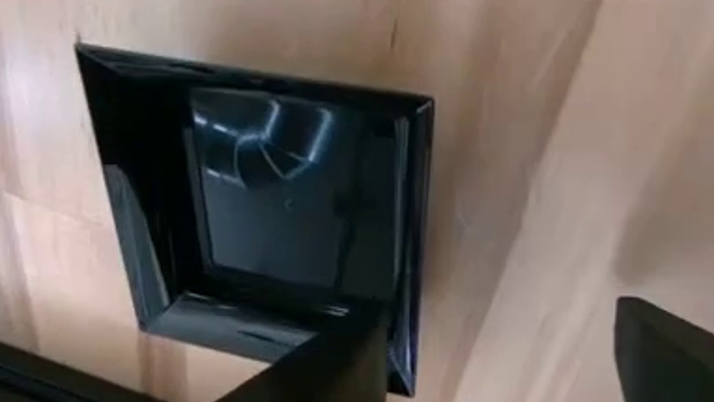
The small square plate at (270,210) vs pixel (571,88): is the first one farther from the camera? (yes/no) Yes.
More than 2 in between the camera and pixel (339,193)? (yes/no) Yes.
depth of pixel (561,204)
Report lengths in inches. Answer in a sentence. Seen from the camera, pixel (561,204) lies at a depth of 4.1 in.
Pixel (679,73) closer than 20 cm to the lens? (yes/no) Yes.
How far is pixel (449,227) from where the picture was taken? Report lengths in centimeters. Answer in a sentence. The depth of pixel (449,227) is 11.6 cm.
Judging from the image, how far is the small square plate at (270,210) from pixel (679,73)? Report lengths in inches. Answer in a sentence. The straight-line distance between the small square plate at (270,210) and pixel (679,73) is 2.9 in.
